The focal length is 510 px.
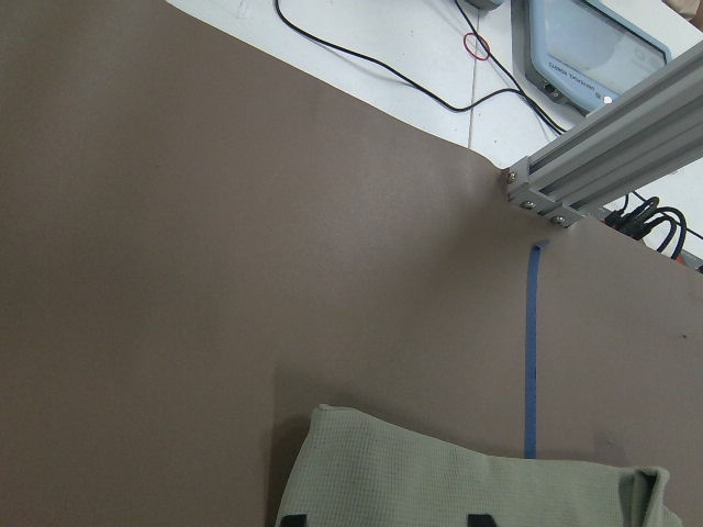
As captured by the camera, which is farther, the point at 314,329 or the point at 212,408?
the point at 314,329

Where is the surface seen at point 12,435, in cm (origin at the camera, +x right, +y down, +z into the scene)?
(-14.5, 7.2, 21.7)

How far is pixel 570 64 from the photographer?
2.245ft

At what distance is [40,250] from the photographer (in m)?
0.25

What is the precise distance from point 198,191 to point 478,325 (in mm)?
206

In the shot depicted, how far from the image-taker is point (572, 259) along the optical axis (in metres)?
0.43

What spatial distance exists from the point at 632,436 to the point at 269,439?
0.29 meters

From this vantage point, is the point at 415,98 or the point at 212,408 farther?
the point at 415,98

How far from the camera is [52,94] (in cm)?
27.3

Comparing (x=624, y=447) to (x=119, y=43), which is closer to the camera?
(x=119, y=43)

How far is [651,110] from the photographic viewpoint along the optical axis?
30.6 centimetres

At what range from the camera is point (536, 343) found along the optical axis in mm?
377

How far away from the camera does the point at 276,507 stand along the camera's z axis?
0.841ft

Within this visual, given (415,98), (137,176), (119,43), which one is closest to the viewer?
(137,176)

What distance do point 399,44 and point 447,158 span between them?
25.1cm

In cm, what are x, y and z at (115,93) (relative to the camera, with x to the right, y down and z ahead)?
(-13.4, -9.8, 29.0)

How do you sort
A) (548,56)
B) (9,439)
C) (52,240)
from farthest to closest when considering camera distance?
(548,56) → (52,240) → (9,439)

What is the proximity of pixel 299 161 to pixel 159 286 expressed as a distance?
12.2 centimetres

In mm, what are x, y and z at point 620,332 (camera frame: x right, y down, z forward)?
(223, 55, 425)

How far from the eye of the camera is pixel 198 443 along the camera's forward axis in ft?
0.82

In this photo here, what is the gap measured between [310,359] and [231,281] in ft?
0.21

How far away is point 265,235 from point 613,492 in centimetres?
30.1

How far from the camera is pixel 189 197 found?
0.953ft
